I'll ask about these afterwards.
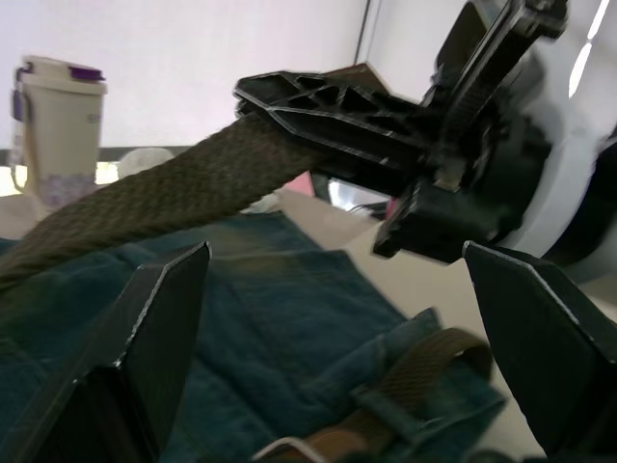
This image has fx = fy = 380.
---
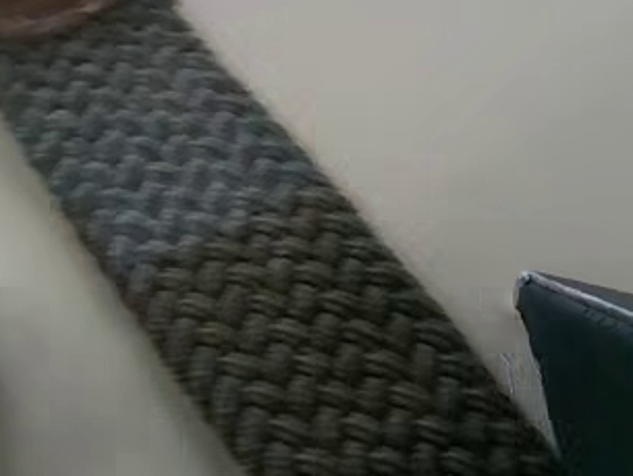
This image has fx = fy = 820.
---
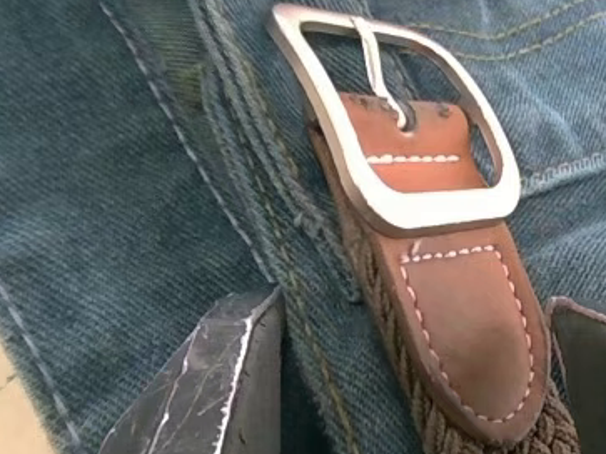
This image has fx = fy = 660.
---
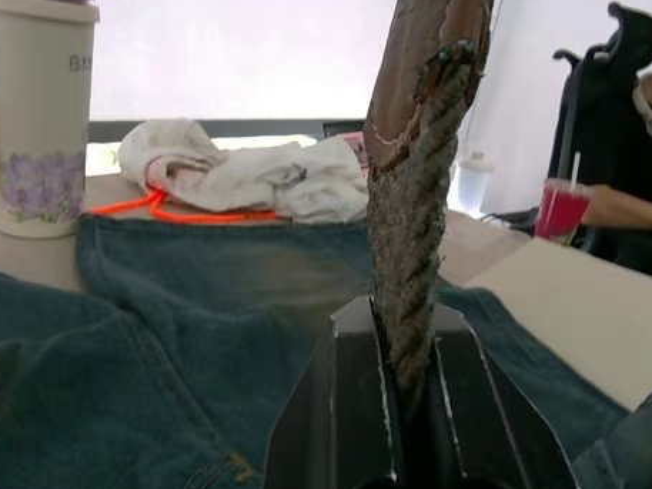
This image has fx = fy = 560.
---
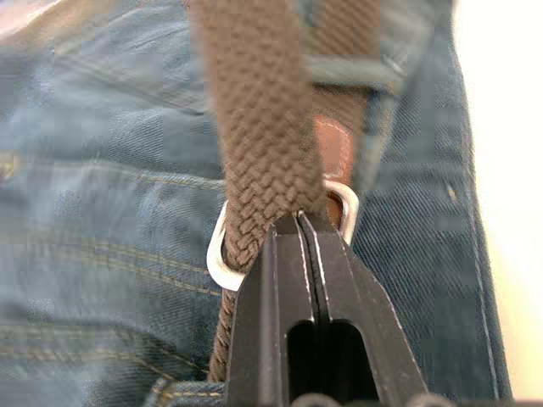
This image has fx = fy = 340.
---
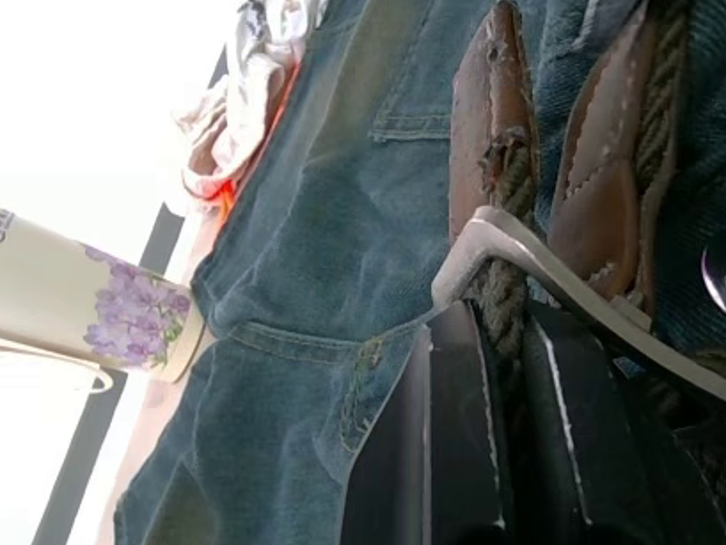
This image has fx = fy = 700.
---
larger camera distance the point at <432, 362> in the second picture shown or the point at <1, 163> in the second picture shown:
the point at <1, 163> in the second picture shown
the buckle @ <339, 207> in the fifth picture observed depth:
10.8 cm
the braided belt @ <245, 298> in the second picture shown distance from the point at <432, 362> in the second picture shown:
2.2 cm
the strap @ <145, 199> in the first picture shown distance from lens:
11.6 cm
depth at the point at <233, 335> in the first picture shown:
32.0 cm
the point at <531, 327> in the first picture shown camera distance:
7.3 cm
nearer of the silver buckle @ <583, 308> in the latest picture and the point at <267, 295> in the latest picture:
the silver buckle @ <583, 308> in the latest picture
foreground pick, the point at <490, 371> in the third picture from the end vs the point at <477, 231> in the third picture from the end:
the point at <490, 371> in the third picture from the end
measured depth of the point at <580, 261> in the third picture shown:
12.2 cm
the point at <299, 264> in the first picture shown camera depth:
46.8 cm
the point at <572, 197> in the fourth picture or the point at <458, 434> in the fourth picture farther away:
the point at <572, 197> in the fourth picture
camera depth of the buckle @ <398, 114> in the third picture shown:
11.4 cm
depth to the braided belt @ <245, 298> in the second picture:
9.3 cm
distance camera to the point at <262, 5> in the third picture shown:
11.6 cm
